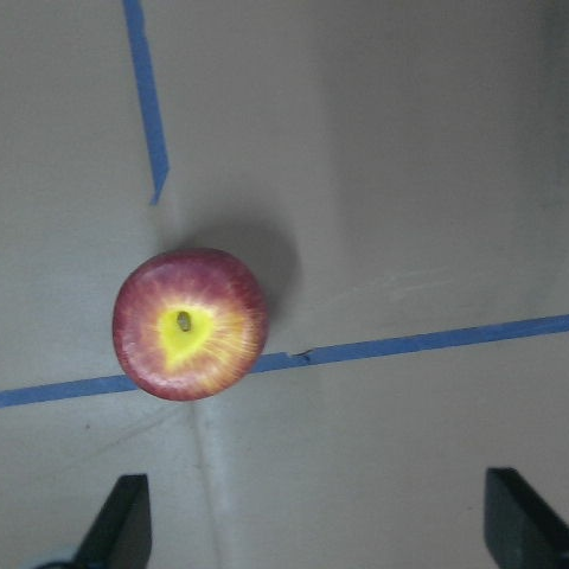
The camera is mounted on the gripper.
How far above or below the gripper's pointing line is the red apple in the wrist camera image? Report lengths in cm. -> 3.4 up
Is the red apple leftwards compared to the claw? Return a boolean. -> true
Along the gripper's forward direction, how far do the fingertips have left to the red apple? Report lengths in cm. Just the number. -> 9.5
